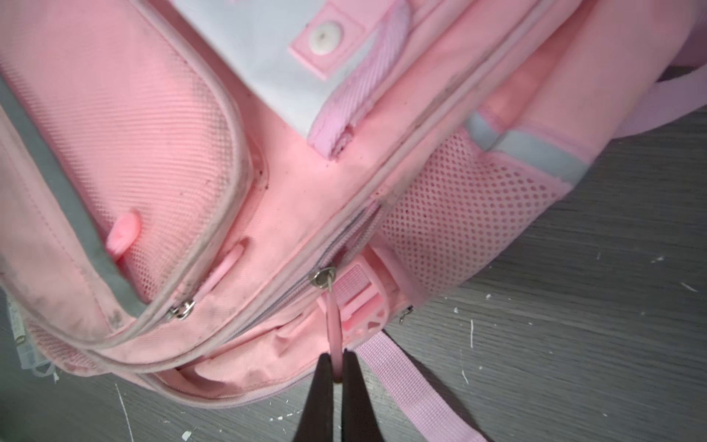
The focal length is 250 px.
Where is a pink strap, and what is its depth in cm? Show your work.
Pixel: (425, 409)
Endpoints: (403, 411), (430, 386)
Apparent size = sqrt((430 - 403)^2 + (411 - 386)^2) = 37 px
True size ≈ 2.5 cm
Distance = focal length * true size / apparent size = 250 * 2.5 / 37 = 16.9 cm
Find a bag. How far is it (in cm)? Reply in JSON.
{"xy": [268, 168], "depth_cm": 10.3}
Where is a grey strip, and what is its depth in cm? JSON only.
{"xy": [534, 151], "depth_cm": 10.1}
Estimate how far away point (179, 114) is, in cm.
10.7
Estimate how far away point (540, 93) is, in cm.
10.2
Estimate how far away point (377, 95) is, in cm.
8.8
